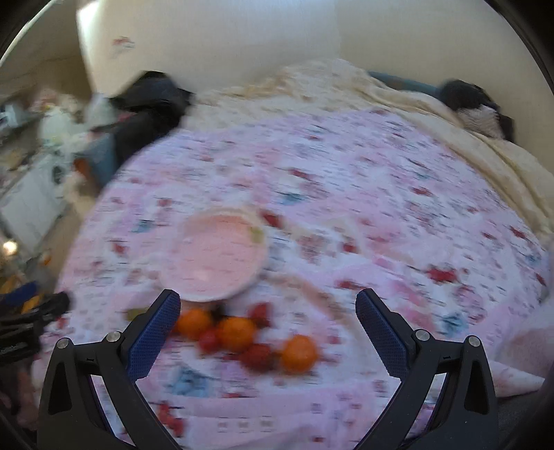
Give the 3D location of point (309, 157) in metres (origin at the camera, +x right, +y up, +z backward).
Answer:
(0.104, 0.185, -0.514)

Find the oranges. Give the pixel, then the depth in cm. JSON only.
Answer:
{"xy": [237, 334], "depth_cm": 21.3}

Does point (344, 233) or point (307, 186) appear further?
point (307, 186)

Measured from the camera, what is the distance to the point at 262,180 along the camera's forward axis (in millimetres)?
468

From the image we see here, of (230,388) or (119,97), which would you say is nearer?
(230,388)

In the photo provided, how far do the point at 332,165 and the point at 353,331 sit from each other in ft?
1.24

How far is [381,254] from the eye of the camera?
0.29 meters

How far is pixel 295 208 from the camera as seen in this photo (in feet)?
1.25

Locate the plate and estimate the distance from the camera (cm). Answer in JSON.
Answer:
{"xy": [221, 256], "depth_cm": 34.8}

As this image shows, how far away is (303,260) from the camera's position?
311 mm

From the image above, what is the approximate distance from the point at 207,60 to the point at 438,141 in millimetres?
1526

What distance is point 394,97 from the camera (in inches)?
29.54

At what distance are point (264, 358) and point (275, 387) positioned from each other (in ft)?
0.12

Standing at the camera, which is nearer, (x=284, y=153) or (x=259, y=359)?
(x=259, y=359)

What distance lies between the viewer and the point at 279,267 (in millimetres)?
298

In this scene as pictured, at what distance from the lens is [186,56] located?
107.2 cm

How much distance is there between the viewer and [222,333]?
0.717ft

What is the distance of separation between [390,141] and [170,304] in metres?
0.70

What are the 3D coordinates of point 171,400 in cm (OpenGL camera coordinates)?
(-10.7, -18.9, -16.2)
